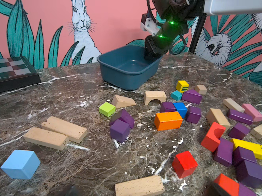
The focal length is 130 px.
Q: Give me the fingertip distance to the storage bin located at [126, 79].
a: 33.2 cm
b: 8.9 cm
c: 17.2 cm
A: a: 33.2 cm
